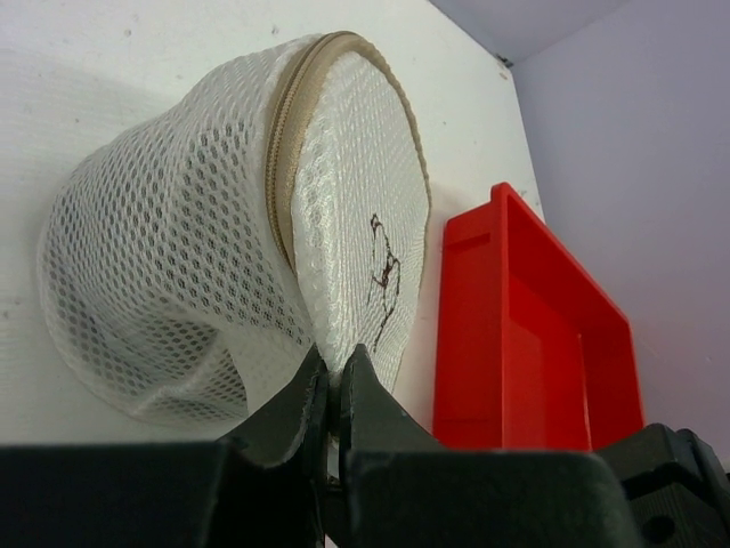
- How far is the red tray at pixel (519, 344) from where the picture was taken? Give it in cm. Use a full sentence.
- The camera is separated from the red tray at pixel (519, 344) by 55.6 centimetres.
- Estimate the camera's range to point (617, 467). Give it in cm. Use a full sentence.
- Point (617, 467) has a depth from the camera of 13.2 centimetres.
- How much farther off is point (418, 369) than point (237, 256)? Give it in cm. Use a full sentence.
- With point (237, 256) set to zero depth, point (418, 369) sits at 26.5 centimetres.
- Point (226, 270) and point (673, 405): which is further from the camera? Use a full sentence.
- Checking point (226, 270) against point (673, 405), the farther from the camera turns out to be point (673, 405).
- Tell me the distance from the camera to point (658, 233). Give it in cm. Use a full sentence.
- Measured from the camera, point (658, 233) is 67.3 centimetres away.
- Let me check the distance from point (418, 369) to the red tray at pixel (519, 344). Give it in cm. Use a full sentence.
- The distance of point (418, 369) from the red tray at pixel (519, 344) is about 21.4 centimetres.
- Please tell me the depth of point (281, 111) as seen from the camera. Give it in cm. Use a full sentence.
- From the viewpoint of this photo, point (281, 111) is 12.0 centimetres away.
- Determine the distance from point (226, 270) to point (617, 467). Give it in cm. Use a full sentence.
- Between point (226, 270) and point (617, 467), the distance is 13.3 centimetres.
